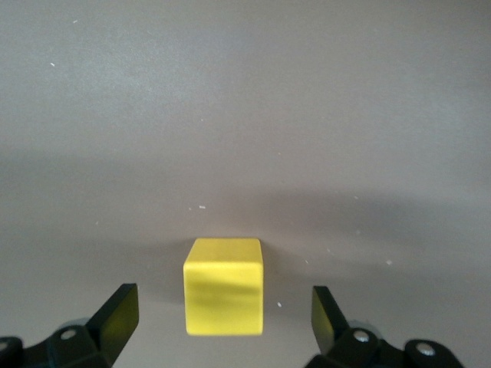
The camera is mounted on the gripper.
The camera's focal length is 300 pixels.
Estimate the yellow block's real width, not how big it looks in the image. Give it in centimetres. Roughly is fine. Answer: 5
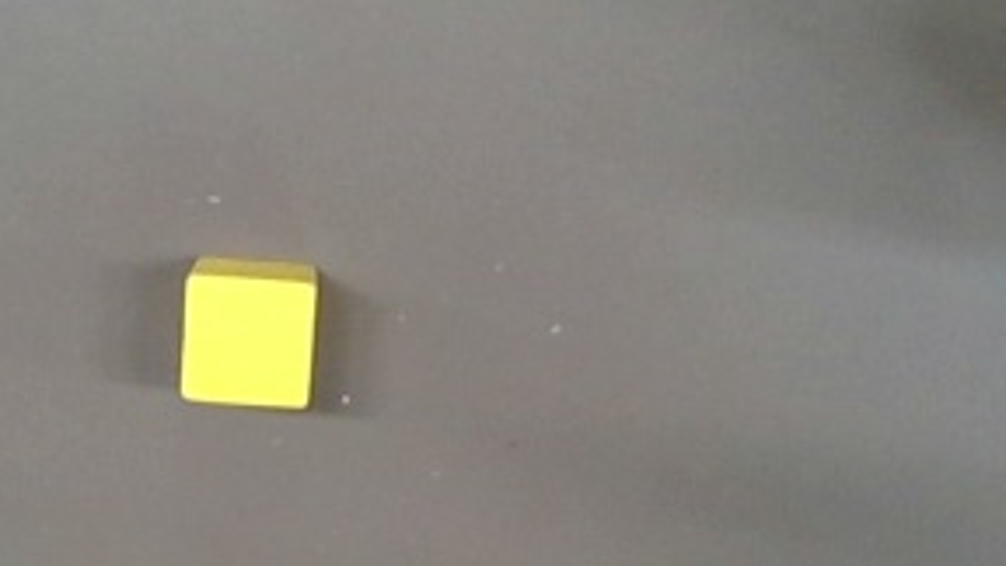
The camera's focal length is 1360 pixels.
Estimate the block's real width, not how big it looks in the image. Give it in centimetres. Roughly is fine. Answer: 5
